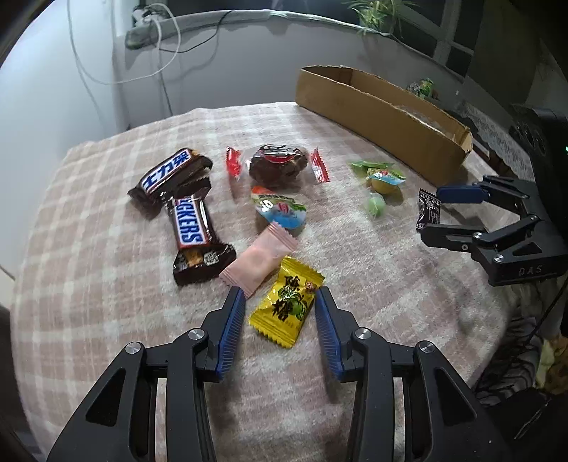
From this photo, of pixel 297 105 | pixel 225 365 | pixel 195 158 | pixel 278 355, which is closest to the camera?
pixel 225 365

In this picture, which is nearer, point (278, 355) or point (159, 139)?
point (278, 355)

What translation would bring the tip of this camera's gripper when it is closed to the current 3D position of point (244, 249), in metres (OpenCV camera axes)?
(-0.023, -0.027, 0.011)

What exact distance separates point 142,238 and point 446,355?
235 mm

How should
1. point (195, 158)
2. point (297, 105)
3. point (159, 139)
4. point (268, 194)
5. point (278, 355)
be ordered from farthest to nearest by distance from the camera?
point (297, 105)
point (159, 139)
point (195, 158)
point (268, 194)
point (278, 355)

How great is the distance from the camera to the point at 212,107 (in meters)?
0.596

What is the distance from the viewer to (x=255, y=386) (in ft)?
0.305

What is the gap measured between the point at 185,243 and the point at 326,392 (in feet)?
0.385

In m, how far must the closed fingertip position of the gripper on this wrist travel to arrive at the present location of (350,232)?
0.070

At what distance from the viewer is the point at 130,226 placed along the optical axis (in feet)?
0.474

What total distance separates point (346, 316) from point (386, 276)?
0.216 feet

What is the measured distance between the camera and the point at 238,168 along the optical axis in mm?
162

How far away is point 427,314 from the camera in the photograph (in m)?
0.121

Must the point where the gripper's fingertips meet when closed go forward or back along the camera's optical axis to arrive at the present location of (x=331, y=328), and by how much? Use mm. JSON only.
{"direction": "back", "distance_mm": 48}

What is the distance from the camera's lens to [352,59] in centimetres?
56.1

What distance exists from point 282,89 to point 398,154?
1.863ft

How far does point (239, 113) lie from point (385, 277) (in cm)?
26.8

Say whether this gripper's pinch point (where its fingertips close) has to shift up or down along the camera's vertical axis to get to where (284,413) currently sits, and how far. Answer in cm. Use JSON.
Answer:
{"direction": "down", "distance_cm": 5.6}

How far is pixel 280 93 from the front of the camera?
0.627 meters

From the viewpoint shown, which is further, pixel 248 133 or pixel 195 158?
pixel 248 133

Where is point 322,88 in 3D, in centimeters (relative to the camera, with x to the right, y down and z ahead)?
(5.7, -19.7, 23.9)

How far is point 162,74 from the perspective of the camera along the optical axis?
0.444m

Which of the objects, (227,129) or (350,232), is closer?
(350,232)

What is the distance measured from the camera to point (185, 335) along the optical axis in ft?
0.240

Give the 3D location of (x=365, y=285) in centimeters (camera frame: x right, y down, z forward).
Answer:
(5.5, 3.2, 13.2)

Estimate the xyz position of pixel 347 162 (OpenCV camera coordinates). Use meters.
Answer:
(0.071, -0.078, 0.214)

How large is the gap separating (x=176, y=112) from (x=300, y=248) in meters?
0.680
